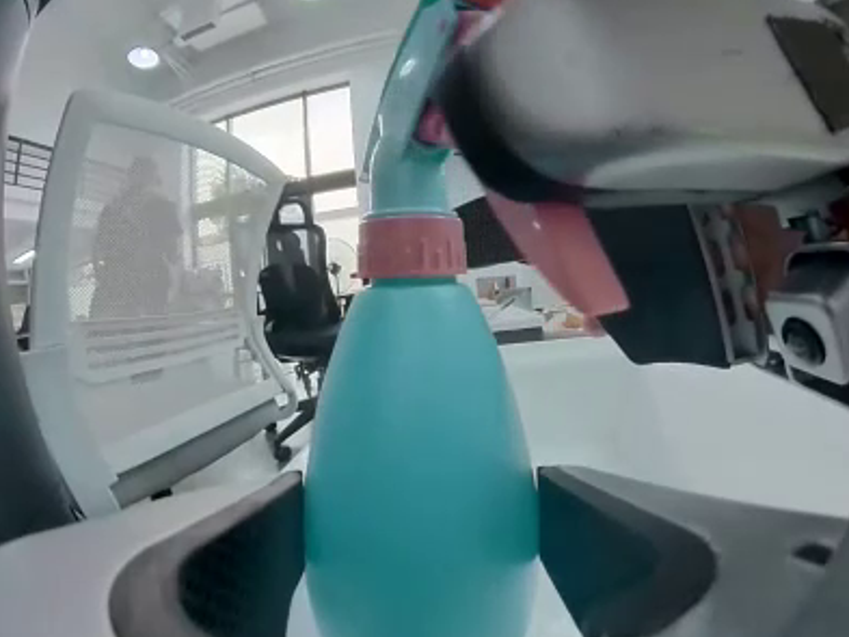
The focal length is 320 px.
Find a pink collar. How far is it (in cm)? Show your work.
Pixel: (415, 249)
Opposite edges: (359, 247), (463, 247)
Apparent size = 463 - 359 = 104 px
Physical size ~ 3.2 cm
Depth = focal length * physical size / apparent size = 320 * 3.2 / 104 = 9.8 cm
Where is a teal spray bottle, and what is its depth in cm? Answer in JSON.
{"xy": [424, 502], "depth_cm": 8.1}
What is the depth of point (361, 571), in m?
0.081
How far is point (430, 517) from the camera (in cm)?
8.1
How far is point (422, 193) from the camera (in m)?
0.097
